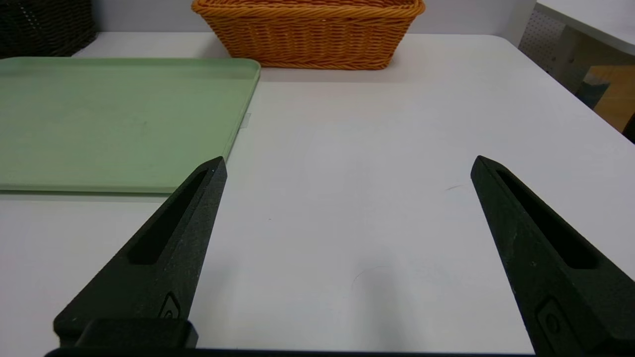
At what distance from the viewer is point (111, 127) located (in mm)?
334

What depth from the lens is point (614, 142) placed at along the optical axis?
0.317 meters

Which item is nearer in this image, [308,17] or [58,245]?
[58,245]

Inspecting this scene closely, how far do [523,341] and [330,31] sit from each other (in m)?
0.367

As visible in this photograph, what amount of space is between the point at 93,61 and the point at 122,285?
0.513 meters

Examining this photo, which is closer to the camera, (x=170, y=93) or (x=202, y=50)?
(x=170, y=93)

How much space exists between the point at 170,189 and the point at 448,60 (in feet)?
1.359

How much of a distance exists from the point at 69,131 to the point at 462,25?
603mm

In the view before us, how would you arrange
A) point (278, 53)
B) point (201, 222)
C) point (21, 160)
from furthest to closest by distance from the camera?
1. point (278, 53)
2. point (21, 160)
3. point (201, 222)

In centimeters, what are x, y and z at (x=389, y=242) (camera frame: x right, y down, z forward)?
(4.9, 4.3, 22.7)

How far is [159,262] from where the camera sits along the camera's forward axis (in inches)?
2.87

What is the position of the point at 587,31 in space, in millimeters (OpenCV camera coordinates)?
(497, -277, 593)

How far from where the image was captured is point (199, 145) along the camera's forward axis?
1.022ft

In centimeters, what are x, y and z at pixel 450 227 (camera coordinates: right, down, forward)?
(9.6, 3.4, 23.7)

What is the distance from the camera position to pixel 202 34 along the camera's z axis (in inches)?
21.98

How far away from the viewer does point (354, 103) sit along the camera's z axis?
372 mm

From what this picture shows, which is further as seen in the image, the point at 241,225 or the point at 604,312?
the point at 241,225

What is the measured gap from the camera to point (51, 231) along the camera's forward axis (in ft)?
0.769

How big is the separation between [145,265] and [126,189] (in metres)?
0.219

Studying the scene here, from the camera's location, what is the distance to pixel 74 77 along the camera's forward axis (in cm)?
42.2

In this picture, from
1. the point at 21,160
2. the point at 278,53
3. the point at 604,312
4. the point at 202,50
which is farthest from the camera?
the point at 202,50

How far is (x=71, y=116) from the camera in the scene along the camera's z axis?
35.0 cm
